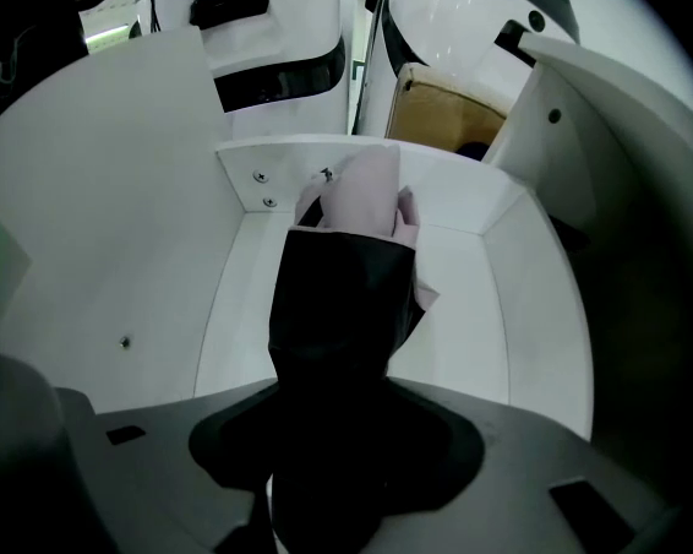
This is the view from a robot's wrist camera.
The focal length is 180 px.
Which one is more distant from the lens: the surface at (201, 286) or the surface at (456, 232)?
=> The surface at (456, 232).
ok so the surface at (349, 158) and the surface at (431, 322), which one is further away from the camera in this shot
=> The surface at (431, 322).
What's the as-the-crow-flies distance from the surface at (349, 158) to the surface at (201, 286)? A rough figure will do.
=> Roughly 6 inches.
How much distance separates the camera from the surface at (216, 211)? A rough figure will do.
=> Roughly 5 inches.
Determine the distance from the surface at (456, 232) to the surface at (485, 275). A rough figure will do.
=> Roughly 2 inches.
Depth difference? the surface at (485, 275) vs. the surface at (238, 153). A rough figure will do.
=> Roughly 2 inches.
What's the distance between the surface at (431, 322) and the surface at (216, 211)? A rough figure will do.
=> Roughly 8 inches.
